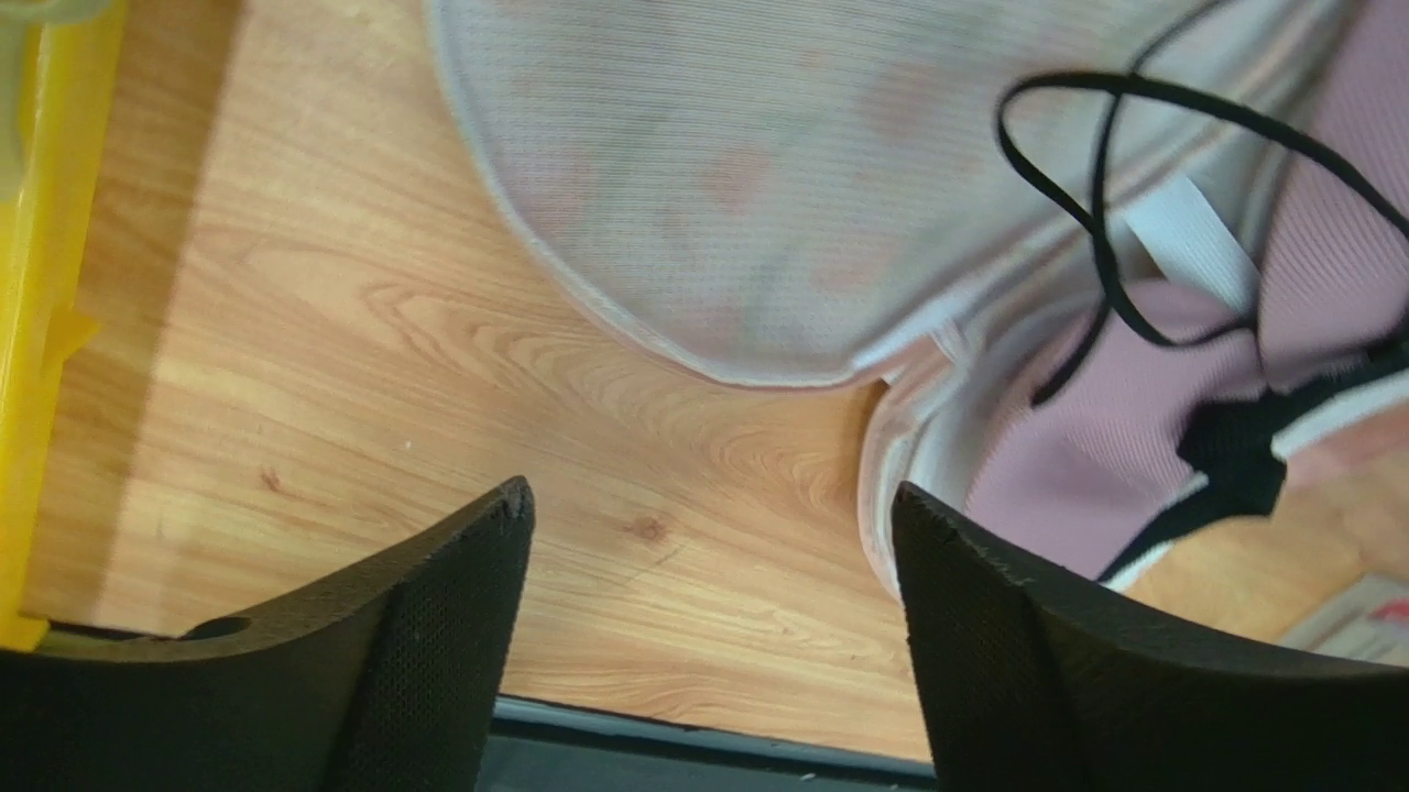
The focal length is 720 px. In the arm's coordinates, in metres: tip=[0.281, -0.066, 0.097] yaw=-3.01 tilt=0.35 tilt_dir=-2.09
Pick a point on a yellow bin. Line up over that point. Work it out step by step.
Yellow bin: at (56, 97)
Where the gripper would land: (650, 301)
Gap right in the picture ≈ -0.102 m
Gap up in the picture ≈ 0.076 m
Picture right, in the arm's axes = (cos(yaw), sin(yaw)) = (cos(-3.01), sin(-3.01)) = (-0.991, -0.131)
Picture up, in the arm's axes = (-sin(yaw), cos(yaw)) = (0.131, -0.991)
Move = gap right × picture right + gap up × picture up = -0.102 × (-0.991, -0.131) + 0.076 × (0.131, -0.991) = (0.111, -0.062) m
Target = tip + move = (0.281, -0.066) + (0.111, -0.062) = (0.392, -0.128) m
Length of the move = √(0.111² + (-0.062)²) = 0.127 m
Lined up already (within 0.02 m)? 0.127 ≥ 0.02, so no
